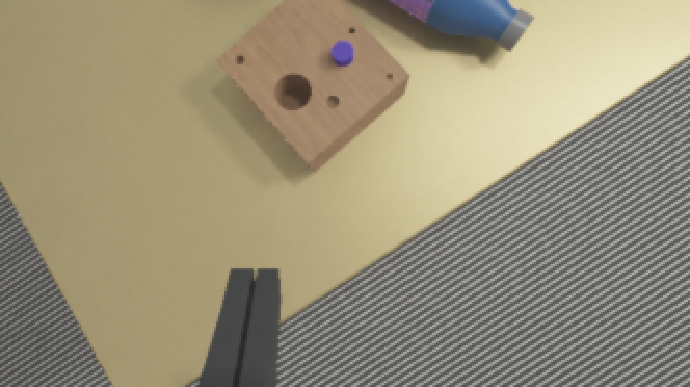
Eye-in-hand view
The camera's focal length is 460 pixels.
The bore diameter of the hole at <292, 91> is 2.9 cm.
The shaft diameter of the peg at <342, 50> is 1.6 cm.
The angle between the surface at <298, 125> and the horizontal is 0°.
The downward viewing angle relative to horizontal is 84°.
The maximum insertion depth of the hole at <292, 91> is 3.3 cm.
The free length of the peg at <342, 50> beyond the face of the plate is 1.1 cm.
